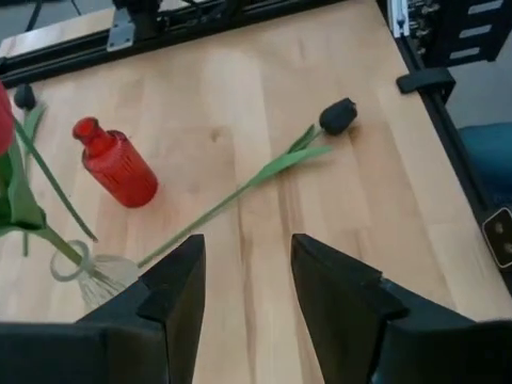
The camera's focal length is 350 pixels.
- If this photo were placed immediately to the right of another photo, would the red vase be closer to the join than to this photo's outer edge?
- yes
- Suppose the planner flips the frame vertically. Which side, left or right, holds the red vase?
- left
